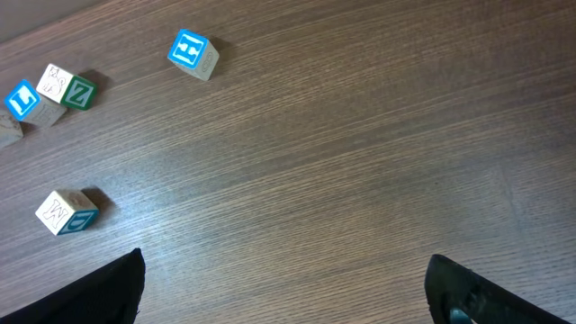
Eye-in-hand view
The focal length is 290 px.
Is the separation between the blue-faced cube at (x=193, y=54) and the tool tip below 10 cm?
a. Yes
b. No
b
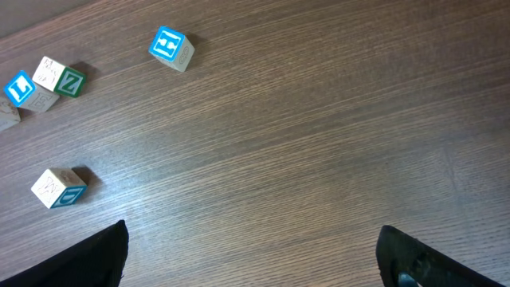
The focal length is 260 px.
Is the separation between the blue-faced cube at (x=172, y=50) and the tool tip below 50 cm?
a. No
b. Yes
b
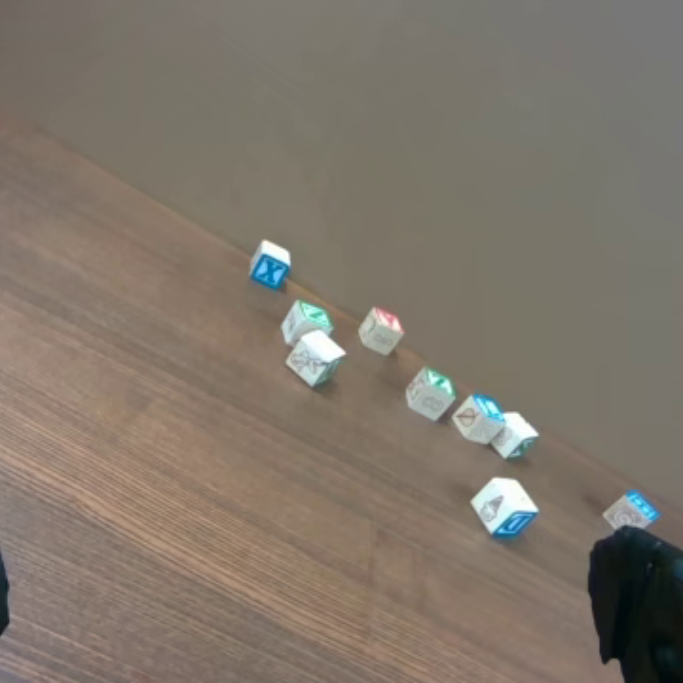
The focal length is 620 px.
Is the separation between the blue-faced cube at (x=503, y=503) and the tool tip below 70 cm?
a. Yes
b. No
a
